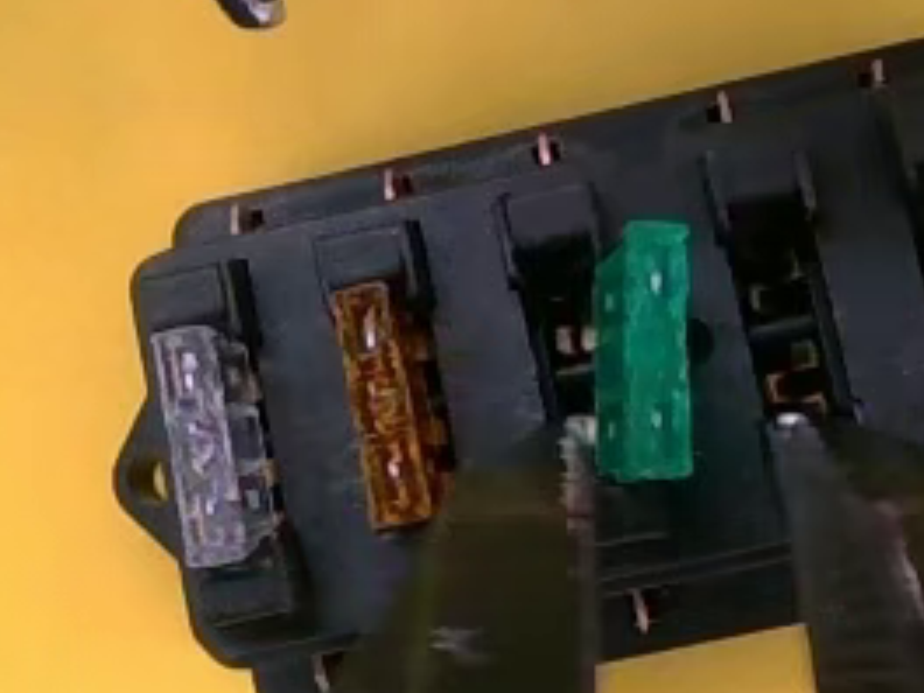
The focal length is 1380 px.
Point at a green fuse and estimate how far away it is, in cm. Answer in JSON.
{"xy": [649, 274], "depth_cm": 11.1}
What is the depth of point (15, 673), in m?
0.14
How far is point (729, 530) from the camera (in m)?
0.12
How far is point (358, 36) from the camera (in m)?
0.14
